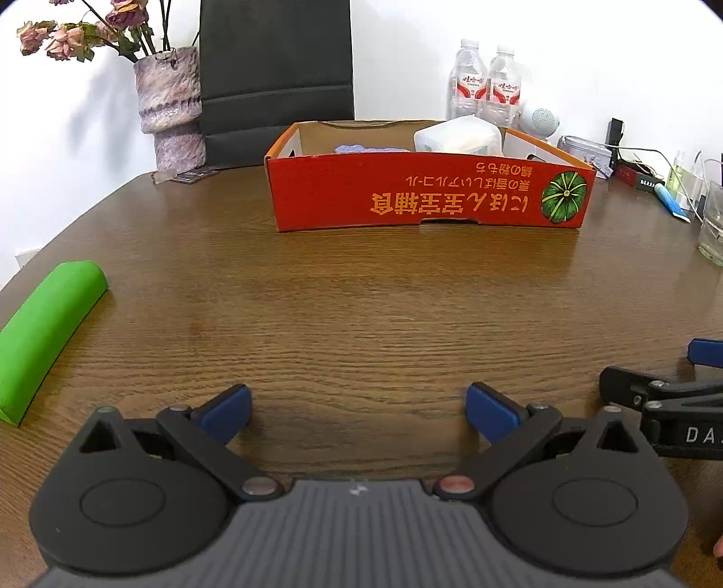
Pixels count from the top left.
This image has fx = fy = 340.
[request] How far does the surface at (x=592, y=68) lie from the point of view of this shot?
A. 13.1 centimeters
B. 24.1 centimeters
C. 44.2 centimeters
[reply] C
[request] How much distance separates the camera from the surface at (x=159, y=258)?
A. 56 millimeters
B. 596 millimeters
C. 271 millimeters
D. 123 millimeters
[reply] C
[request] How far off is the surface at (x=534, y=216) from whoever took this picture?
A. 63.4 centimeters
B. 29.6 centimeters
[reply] B
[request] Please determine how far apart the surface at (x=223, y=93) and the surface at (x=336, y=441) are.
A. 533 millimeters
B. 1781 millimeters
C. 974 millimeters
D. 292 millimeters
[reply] A
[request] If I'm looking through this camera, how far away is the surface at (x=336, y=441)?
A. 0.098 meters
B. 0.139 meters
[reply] B
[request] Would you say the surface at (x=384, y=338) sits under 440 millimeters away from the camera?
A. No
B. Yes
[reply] B
